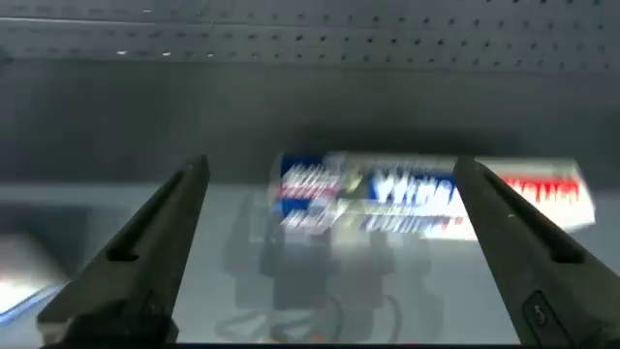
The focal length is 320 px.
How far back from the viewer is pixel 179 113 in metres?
0.339

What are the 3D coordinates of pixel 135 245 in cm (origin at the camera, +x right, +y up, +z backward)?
(-4.6, -1.7, -8.3)

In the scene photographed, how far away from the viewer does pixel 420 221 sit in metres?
0.243

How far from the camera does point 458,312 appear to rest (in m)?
0.244

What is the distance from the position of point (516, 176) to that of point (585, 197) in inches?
1.84

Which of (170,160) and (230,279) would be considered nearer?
(230,279)

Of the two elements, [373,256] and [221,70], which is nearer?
[373,256]

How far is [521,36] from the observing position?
13.95 inches

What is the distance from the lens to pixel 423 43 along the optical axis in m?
0.359

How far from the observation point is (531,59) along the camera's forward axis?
0.377m

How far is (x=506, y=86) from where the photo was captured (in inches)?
14.98

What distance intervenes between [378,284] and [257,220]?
11.4cm

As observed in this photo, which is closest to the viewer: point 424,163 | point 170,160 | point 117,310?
point 117,310

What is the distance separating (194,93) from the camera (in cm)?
35.4

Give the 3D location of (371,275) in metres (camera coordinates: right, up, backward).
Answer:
(0.049, -0.077, -0.257)

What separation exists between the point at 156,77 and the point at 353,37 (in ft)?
0.746

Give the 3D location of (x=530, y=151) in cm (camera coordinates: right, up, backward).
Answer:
(22.7, 2.9, -33.0)

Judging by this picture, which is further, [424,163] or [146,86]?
[146,86]

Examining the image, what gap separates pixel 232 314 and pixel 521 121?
13.91 inches

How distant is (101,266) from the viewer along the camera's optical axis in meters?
0.075

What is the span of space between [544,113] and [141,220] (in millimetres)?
422

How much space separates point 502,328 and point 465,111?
22.2cm

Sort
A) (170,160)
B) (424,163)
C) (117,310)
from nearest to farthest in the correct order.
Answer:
(117,310), (424,163), (170,160)
